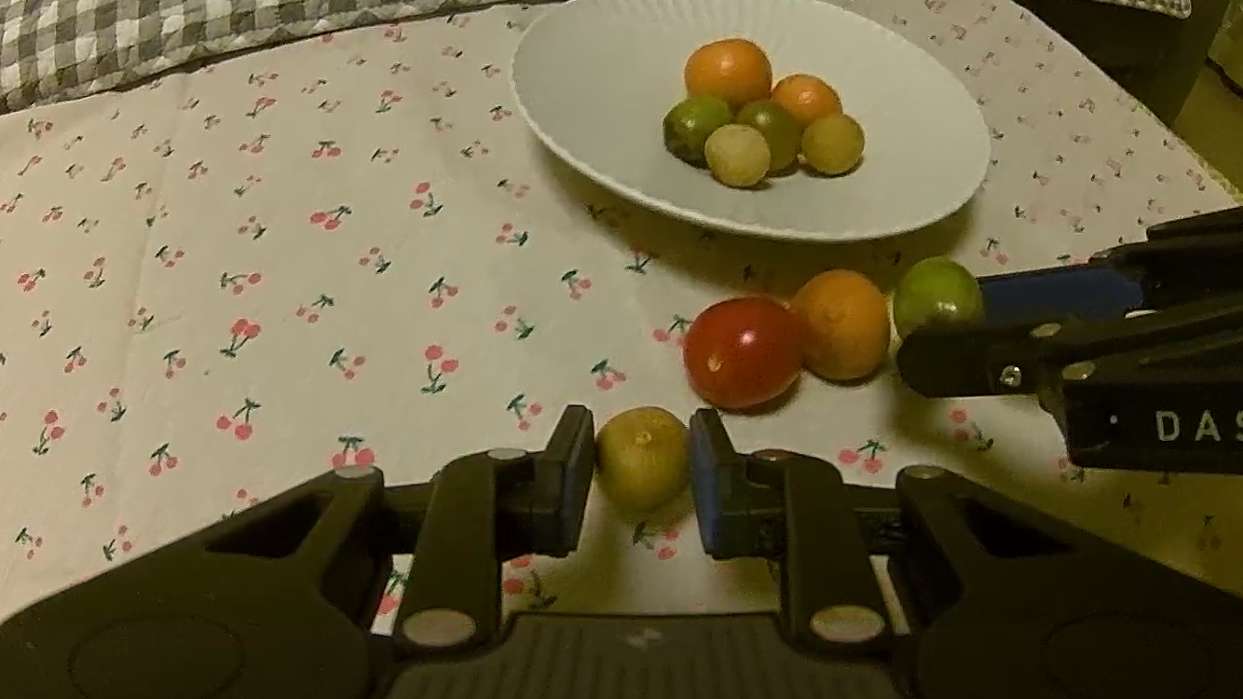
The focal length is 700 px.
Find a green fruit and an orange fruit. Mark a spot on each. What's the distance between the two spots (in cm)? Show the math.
Green fruit: pixel (695, 119), depth ≈ 28.5 cm
Orange fruit: pixel (731, 69), depth ≈ 30.2 cm
Gap in the image plane ≈ 3.2 cm
Depth gap = 30.2 - 28.5 = 1.7 cm
Distance = sqrt(gap in the image plane^2 + depth gap^2) = sqrt(3.2^2 + 1.7^2) = 3.6 cm
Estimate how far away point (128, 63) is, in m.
0.311
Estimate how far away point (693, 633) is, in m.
0.060
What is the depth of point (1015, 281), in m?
0.181
